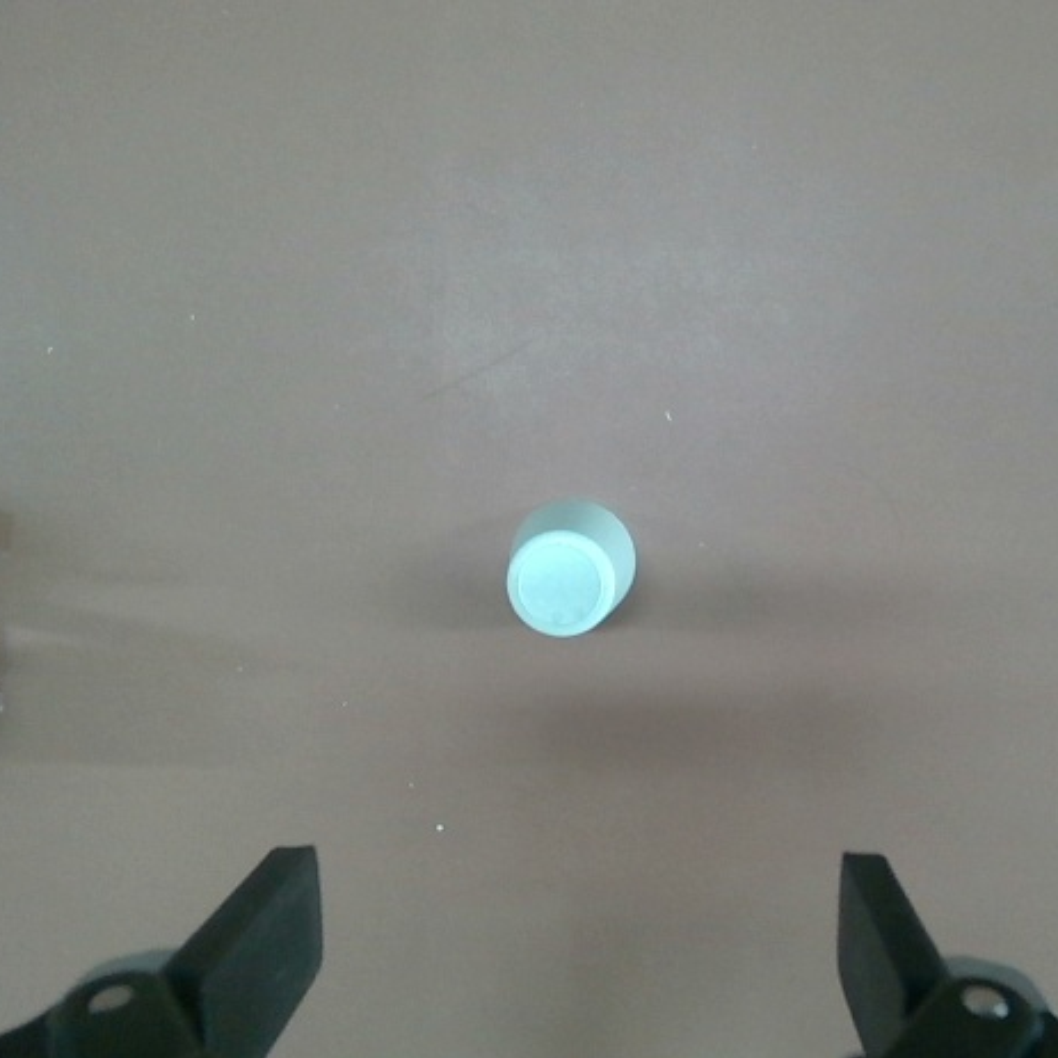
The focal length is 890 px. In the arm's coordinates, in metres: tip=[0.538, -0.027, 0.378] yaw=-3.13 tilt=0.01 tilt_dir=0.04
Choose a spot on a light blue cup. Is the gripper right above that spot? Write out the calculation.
Light blue cup: pixel (574, 554)
Where the gripper would land: (627, 585)
Offset right in the picture ≈ -0.026 m
Offset up in the picture ≈ 0.025 m
Picture right, in the arm's axes = (cos(yaw), sin(yaw)) = (cos(-3.13), sin(-3.13)) = (-1.000, -0.012)
Picture up, in the arm's axes = (-sin(yaw), cos(yaw)) = (0.012, -1.000)
Move = offset right · picture right + offset up · picture up = -0.026 · (-1.000, -0.012) + 0.025 · (0.012, -1.000) = (0.026, -0.025) m
Target = tip + move = (0.538, -0.027) + (0.026, -0.025) = (0.564, -0.052) m
Length of the move = √(0.026² + (-0.025)²) = 0.036 m
Lined up (within 0.02 m)? 0.036 ≥ 0.02, so no
